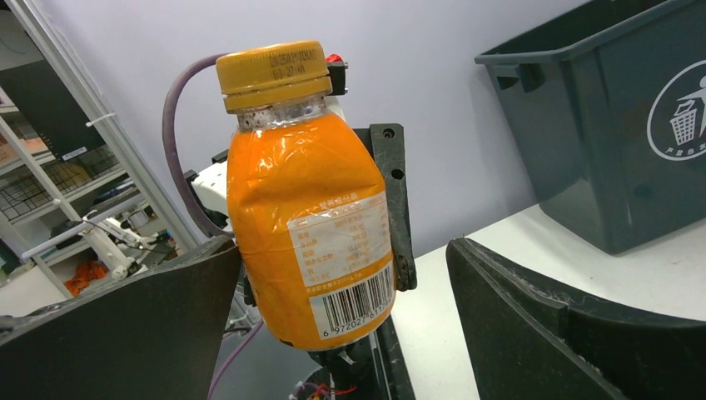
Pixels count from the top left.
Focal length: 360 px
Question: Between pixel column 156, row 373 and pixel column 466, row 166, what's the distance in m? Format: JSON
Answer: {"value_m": 0.763}

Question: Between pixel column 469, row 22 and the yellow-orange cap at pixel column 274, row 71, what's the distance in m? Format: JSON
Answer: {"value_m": 0.674}

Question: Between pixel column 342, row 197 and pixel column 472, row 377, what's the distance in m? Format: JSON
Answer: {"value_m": 0.470}

